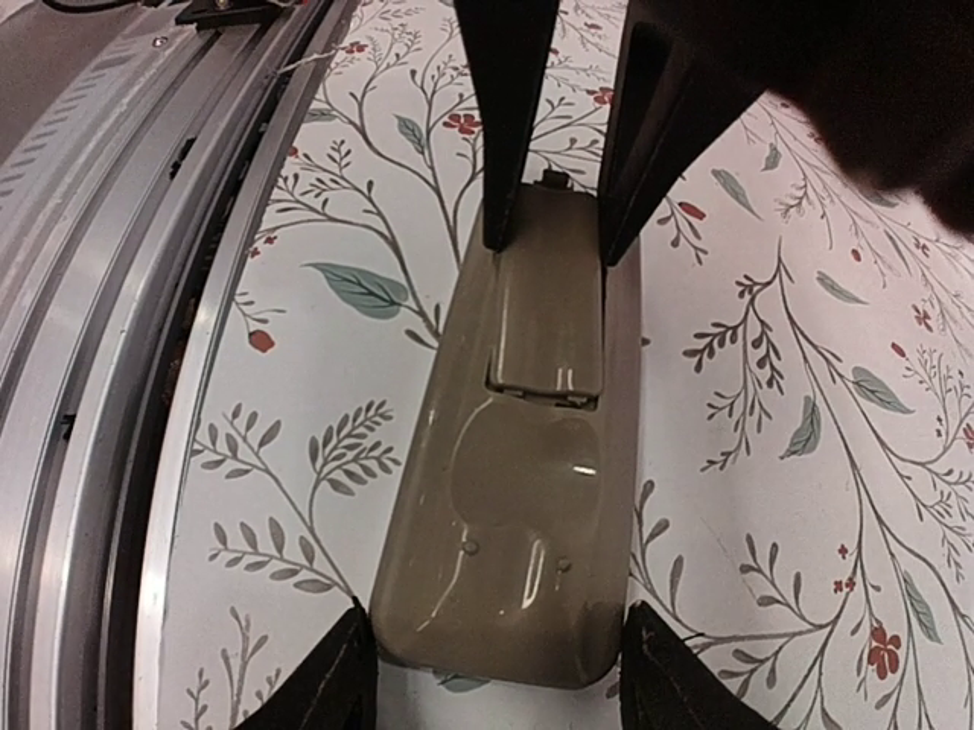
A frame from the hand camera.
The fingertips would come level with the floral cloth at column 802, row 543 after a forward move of 0.022 m.
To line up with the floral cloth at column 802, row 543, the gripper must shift right.
